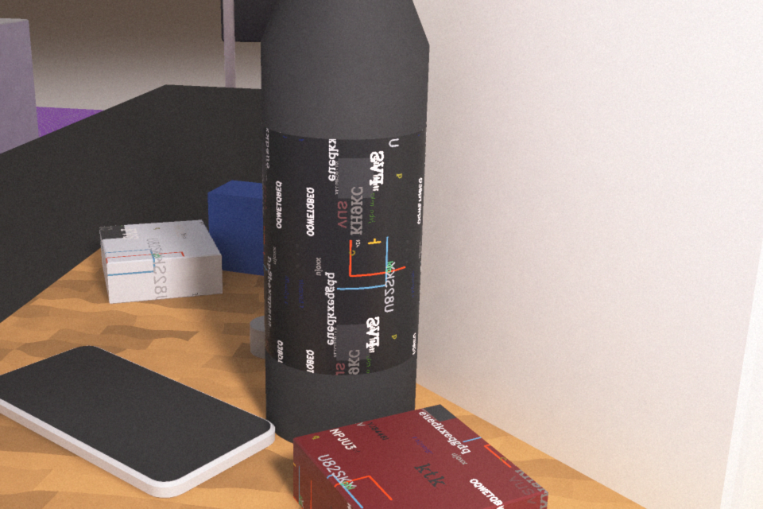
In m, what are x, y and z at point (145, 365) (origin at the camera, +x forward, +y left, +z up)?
(0.540, 0.132, -0.062)

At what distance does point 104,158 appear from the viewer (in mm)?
1017

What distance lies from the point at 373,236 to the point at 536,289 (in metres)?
0.08

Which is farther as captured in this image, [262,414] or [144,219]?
[144,219]

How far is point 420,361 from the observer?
522mm

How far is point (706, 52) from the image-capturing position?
13.98 inches

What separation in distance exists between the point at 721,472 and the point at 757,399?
0.03m

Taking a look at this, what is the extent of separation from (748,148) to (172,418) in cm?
28.7

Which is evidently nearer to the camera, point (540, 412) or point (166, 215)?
point (540, 412)

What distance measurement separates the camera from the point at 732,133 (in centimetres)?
35.3

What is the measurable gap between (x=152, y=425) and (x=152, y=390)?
0.04 metres

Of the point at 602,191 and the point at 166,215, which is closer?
the point at 602,191

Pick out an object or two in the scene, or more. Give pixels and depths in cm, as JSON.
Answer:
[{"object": "box", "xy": [160, 261], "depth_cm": 62.7}]

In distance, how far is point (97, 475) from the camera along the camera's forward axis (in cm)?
43.1

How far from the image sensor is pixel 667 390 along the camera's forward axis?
0.40m

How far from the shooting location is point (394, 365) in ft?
1.49

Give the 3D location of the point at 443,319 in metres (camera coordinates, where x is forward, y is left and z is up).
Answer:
(0.500, -0.032, -0.034)

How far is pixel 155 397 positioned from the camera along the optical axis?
1.595 ft
